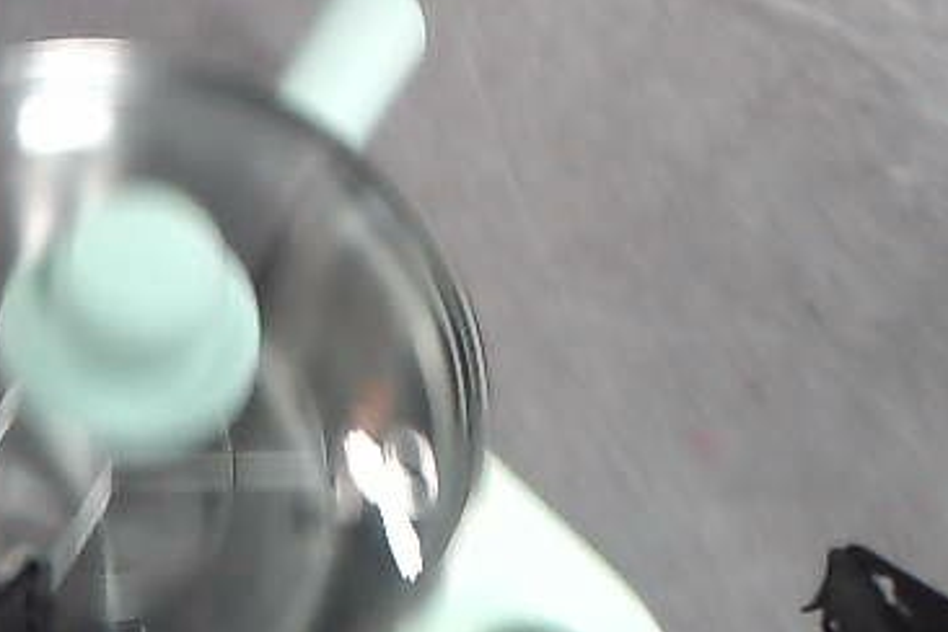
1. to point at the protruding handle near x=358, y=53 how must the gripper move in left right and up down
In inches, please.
It needs 1.0 in to the left and 0.8 in up.
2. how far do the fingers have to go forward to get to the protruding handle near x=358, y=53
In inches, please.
About 9.3 in.
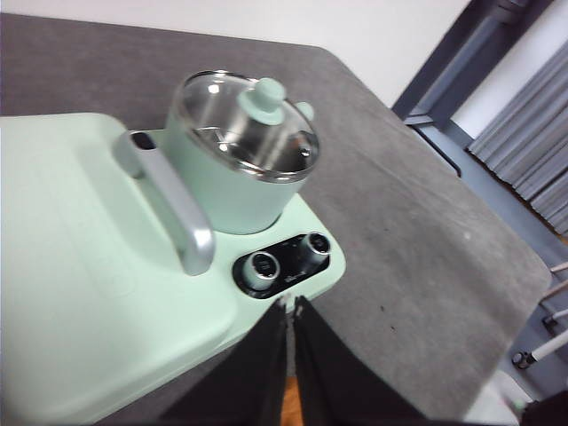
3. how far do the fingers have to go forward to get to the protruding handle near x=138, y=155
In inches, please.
About 8.8 in.
